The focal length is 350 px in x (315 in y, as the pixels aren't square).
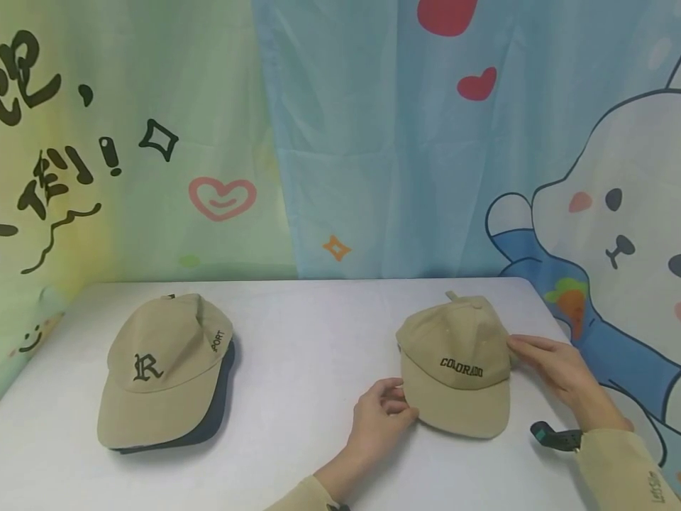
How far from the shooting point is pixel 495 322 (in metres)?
0.57

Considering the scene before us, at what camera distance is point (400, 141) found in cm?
56.0

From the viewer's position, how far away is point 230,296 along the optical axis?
0.74 m

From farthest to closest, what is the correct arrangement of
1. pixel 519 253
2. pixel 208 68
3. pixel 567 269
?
1. pixel 519 253
2. pixel 567 269
3. pixel 208 68

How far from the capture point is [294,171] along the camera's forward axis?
617 mm

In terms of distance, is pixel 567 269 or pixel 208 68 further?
pixel 567 269

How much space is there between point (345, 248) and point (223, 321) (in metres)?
0.29

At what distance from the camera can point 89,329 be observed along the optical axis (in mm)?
680

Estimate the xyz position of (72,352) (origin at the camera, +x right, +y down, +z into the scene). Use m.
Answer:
(-0.499, 0.200, 0.636)

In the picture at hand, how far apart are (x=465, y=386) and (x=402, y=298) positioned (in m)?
0.23

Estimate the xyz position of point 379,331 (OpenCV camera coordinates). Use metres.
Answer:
(0.074, 0.161, 0.671)

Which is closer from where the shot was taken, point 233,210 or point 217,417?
point 217,417

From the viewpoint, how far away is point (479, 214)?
70.2 centimetres

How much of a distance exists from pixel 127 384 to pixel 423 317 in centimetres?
46.7

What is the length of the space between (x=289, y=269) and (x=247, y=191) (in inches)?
8.52

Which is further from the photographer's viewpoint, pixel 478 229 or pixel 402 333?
pixel 478 229

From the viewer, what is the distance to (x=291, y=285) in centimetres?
77.5

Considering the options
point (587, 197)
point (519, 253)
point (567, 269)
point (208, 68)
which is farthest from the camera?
point (519, 253)

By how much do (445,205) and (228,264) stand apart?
477mm

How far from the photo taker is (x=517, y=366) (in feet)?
1.96

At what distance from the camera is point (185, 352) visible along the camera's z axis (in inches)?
20.09

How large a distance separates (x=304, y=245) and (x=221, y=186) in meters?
0.21

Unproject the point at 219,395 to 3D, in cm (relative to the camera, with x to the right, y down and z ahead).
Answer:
(-18.7, 24.0, 53.3)
